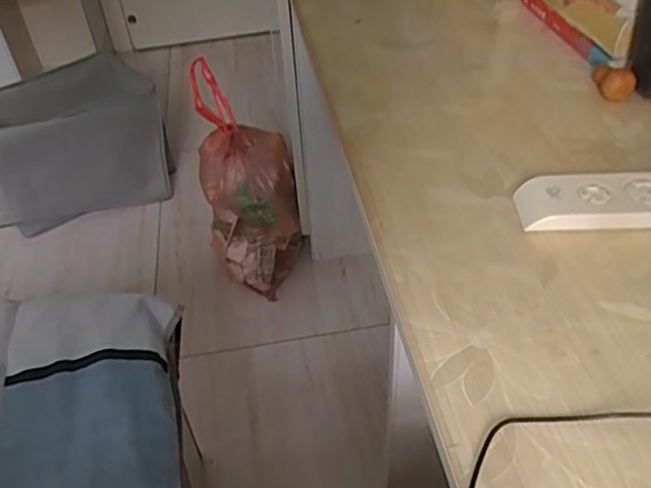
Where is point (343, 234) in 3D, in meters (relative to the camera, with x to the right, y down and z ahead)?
(0.040, -0.021, 1.350)

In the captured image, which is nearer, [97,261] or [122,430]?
[122,430]

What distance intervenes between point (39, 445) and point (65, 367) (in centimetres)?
8.4

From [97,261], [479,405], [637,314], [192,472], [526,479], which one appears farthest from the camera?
[97,261]

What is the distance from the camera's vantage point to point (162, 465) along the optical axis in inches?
22.39

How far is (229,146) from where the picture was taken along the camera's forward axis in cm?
118.5

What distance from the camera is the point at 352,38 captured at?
2.161ft

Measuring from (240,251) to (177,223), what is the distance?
0.299 metres

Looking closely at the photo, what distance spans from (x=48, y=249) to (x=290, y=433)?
72.8 centimetres

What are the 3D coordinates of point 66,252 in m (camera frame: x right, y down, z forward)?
(-0.613, 0.020, 1.427)

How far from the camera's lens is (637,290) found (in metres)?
0.400

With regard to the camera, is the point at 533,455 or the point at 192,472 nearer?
the point at 533,455

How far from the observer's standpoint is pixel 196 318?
1306mm

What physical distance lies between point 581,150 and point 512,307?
19.9 centimetres

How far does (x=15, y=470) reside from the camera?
1.794 feet

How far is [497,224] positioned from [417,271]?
7.9 centimetres

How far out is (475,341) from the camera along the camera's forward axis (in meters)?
0.378

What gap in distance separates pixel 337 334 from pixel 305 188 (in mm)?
316

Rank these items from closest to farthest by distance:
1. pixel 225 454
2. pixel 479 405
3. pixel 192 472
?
pixel 479 405, pixel 192 472, pixel 225 454

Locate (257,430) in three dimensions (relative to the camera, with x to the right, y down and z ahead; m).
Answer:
(-0.130, 0.357, 1.152)

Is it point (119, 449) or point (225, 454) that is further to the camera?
point (225, 454)

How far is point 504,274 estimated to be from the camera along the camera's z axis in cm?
41.4

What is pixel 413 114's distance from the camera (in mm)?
565
